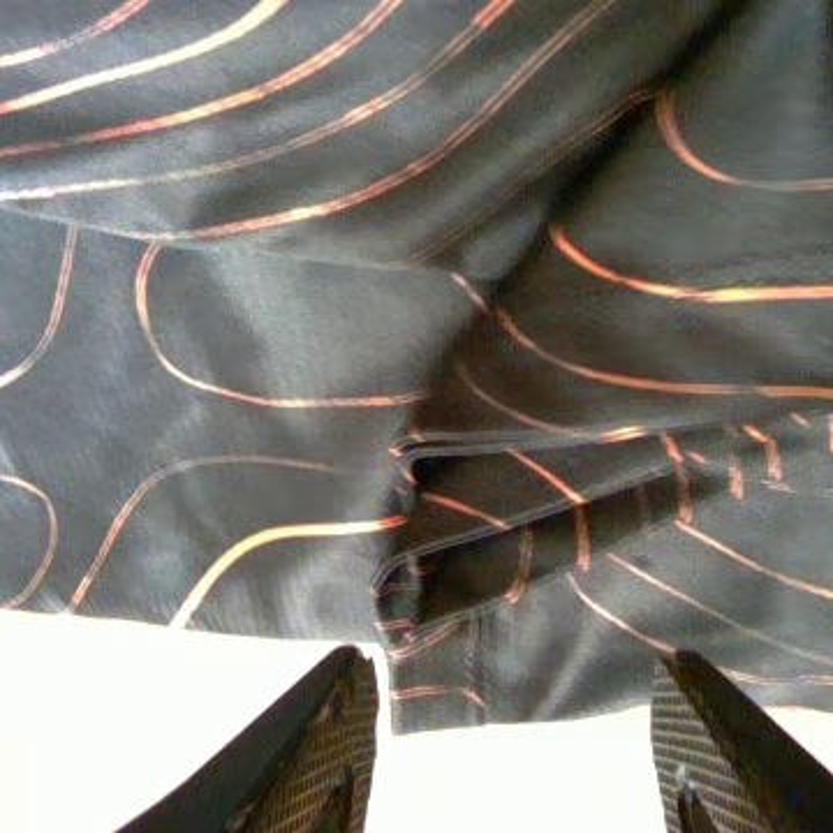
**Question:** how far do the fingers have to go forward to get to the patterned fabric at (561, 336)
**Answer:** 4.1cm

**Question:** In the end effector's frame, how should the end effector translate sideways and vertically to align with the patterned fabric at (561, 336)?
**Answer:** right: 0.8cm, then up: 3.3cm

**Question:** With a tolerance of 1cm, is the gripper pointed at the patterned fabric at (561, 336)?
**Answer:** no

